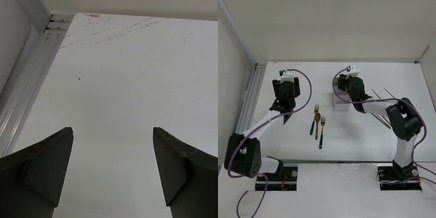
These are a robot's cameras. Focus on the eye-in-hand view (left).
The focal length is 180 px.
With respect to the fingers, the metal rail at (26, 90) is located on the left.
